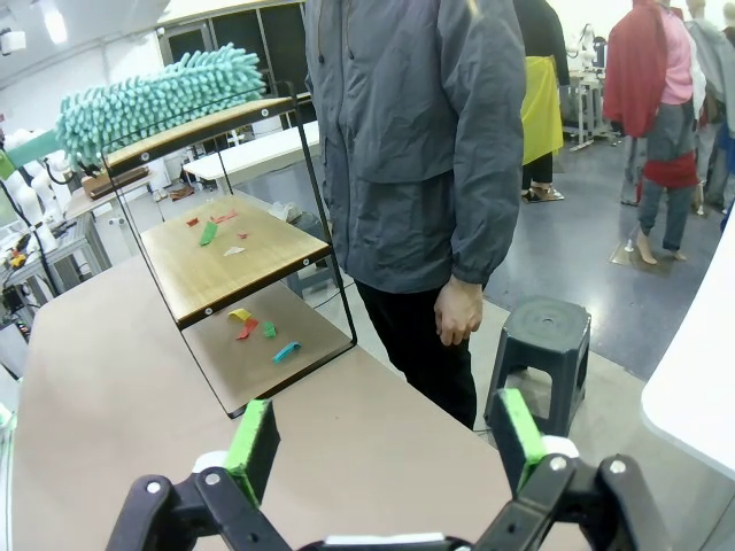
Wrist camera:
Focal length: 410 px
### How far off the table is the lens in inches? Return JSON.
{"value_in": 15.0}

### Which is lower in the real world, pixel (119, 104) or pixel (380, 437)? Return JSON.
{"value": "pixel (380, 437)"}

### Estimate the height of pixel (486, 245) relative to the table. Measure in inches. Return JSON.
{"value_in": 4.1}

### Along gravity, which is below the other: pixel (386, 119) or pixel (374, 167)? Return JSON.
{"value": "pixel (374, 167)"}

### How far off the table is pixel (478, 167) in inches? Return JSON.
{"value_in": 8.2}

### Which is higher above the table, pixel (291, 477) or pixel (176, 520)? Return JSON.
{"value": "pixel (176, 520)"}

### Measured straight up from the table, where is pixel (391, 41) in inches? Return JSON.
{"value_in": 15.2}

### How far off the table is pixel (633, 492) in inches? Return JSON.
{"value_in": 11.3}

